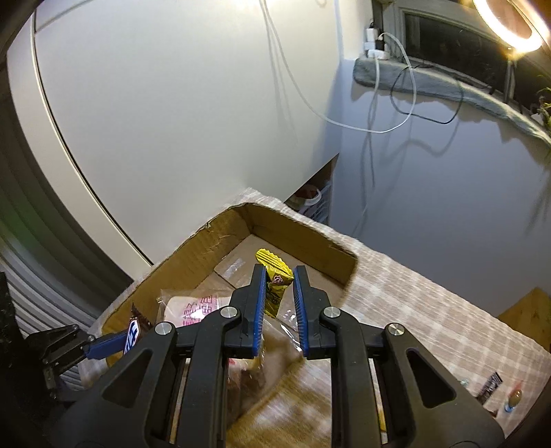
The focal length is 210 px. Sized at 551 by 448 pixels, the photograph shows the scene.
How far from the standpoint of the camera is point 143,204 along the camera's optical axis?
257 millimetres

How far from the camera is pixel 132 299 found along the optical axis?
18.6 cm

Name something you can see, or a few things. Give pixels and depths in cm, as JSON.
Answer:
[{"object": "box", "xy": [203, 248], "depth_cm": 25.1}, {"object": "small yellow snack packet", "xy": [273, 282], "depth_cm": 11.6}]

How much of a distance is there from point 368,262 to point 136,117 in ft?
1.133

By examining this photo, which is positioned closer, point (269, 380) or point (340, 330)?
point (340, 330)

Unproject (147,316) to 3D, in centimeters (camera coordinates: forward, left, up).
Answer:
(20.4, 15.8, -12.2)

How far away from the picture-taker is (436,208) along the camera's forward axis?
1.729 ft

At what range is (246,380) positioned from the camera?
156 mm

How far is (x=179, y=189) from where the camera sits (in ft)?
0.976

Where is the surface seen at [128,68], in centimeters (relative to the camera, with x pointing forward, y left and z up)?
(15.5, 17.4, 17.5)

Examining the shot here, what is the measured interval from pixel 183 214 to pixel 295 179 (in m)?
0.313

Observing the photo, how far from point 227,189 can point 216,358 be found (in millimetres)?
344

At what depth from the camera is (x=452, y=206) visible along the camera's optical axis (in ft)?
1.570

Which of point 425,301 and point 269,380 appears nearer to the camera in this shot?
point 269,380

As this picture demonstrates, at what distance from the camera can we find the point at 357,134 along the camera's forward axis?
59.1 cm

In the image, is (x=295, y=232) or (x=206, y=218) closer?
(x=295, y=232)

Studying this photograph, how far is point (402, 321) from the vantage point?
190 mm

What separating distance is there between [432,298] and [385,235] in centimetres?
60.1
